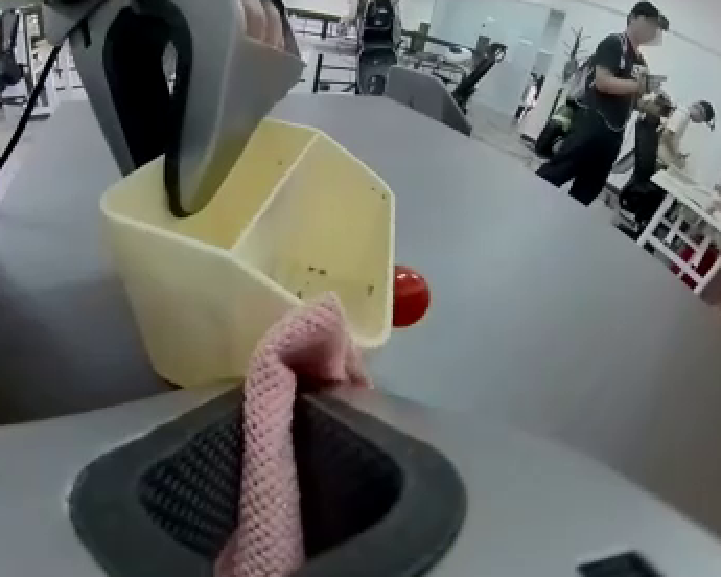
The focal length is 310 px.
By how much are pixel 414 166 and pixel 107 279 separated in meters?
0.41

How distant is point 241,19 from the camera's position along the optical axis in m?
0.07

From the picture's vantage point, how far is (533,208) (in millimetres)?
443

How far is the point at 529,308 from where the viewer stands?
0.27 m

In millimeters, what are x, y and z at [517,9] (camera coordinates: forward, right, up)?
(3695, 2800, 4124)

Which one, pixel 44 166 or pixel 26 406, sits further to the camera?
pixel 44 166

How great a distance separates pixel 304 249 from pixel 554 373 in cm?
20.0

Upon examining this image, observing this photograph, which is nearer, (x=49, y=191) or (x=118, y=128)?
(x=118, y=128)

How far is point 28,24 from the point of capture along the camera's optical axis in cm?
107.3

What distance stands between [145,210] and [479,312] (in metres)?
0.23

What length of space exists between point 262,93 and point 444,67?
15.365 ft

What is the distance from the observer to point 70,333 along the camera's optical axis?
0.437ft

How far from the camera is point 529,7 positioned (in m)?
3.58

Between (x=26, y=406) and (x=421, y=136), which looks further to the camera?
(x=421, y=136)

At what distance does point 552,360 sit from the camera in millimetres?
234

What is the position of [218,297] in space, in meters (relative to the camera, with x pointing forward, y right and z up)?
(0.089, -0.042, -0.004)

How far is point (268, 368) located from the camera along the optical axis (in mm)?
89

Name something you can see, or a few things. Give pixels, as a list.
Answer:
- box [256, 243]
- cloth [264, 527]
